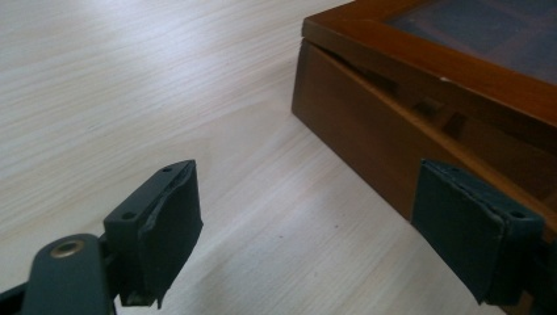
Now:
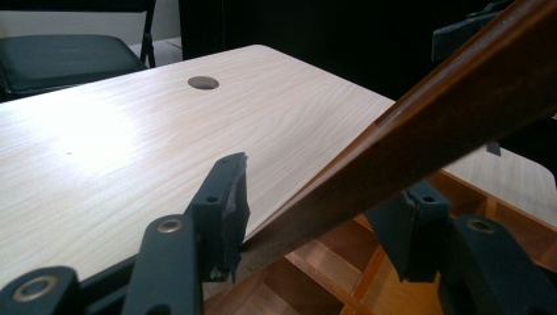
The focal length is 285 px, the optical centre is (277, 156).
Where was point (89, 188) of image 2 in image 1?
out of view
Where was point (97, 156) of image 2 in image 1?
out of view
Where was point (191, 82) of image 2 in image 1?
out of view
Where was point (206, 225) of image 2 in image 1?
on the gripper
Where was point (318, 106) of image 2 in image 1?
out of view
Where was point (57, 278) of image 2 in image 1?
on the gripper
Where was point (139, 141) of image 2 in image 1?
out of view
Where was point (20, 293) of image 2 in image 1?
on the gripper
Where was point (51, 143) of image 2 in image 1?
out of view
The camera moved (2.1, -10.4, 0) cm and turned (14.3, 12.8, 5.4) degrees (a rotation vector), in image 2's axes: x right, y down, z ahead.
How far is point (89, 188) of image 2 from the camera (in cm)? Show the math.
Match in image 1: out of view, so can't triangulate
Depth by eye ≈ 26.1 cm
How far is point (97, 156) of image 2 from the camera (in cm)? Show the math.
Match in image 1: out of view, so can't triangulate
Depth by eye ≈ 29.4 cm
